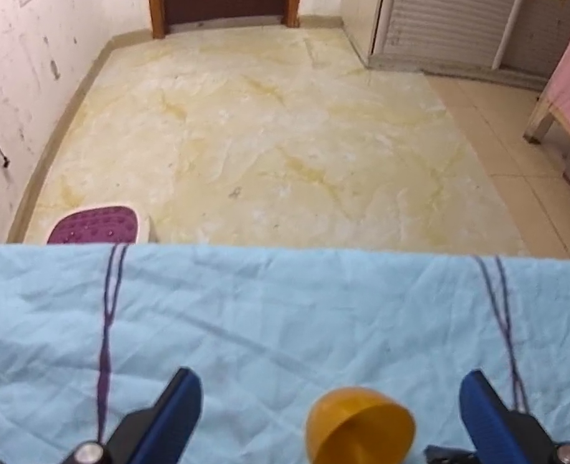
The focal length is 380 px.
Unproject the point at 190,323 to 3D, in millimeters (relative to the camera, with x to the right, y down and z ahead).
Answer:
(-45, 42, 175)

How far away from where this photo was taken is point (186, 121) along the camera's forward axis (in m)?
1.552

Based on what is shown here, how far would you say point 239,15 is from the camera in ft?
7.115

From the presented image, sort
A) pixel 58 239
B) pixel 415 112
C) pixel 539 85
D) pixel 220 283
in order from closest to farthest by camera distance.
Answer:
pixel 220 283 → pixel 58 239 → pixel 415 112 → pixel 539 85

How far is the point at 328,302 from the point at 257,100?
159.9 centimetres

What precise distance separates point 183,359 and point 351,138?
4.663 feet

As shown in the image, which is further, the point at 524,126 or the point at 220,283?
the point at 524,126

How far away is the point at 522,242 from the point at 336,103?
97.7cm

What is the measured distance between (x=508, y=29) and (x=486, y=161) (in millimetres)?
928

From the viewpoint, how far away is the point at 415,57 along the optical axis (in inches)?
71.96

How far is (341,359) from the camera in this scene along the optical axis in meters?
0.165

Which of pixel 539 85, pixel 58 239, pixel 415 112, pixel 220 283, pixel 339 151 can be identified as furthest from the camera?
pixel 539 85

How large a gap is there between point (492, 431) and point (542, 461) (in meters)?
0.019

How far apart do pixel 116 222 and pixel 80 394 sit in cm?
100.9

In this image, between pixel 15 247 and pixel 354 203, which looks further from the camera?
pixel 354 203

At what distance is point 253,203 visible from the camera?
4.128 ft

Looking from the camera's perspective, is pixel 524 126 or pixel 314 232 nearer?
pixel 314 232

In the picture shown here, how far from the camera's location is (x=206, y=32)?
2.165 meters

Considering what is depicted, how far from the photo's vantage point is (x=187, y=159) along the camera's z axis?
1.402m

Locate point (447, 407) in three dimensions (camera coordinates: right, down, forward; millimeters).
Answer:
(73, 79, 149)

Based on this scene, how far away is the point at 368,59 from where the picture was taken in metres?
1.846

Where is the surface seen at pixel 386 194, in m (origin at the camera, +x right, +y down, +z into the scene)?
(0.347, -0.133, 1.294)

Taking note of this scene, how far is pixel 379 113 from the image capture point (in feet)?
5.272
